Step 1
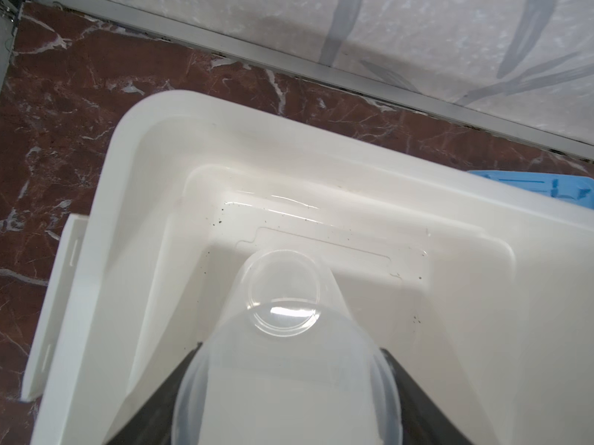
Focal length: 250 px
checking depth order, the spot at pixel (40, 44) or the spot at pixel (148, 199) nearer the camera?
the spot at pixel (148, 199)
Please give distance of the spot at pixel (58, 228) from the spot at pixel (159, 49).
22.2 cm
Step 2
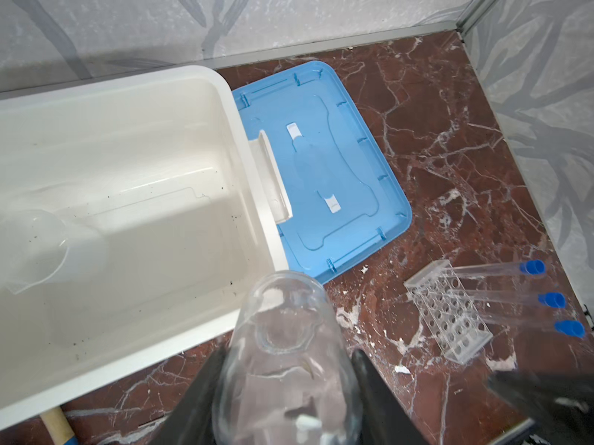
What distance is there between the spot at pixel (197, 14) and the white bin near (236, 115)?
26.6 cm
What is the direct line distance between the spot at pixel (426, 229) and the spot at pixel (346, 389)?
45.5 cm
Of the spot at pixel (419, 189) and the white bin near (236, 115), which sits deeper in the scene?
the spot at pixel (419, 189)
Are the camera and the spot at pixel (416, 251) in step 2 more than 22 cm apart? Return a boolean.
true
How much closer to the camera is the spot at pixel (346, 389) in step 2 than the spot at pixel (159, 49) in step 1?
21.9 cm
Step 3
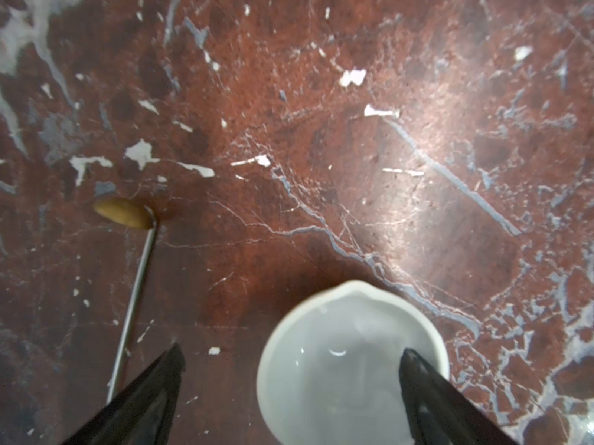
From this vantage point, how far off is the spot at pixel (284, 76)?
8.7 cm
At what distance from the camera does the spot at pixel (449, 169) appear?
9.3 cm
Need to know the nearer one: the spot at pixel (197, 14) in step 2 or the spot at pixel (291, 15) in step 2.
the spot at pixel (197, 14) in step 2
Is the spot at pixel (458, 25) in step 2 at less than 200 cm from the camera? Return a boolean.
true
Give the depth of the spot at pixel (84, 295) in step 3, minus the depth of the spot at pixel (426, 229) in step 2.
-36.1 cm
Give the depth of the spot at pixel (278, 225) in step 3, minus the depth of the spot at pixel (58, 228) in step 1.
-16.7 cm
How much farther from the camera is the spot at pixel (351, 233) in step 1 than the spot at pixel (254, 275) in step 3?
21.0 cm
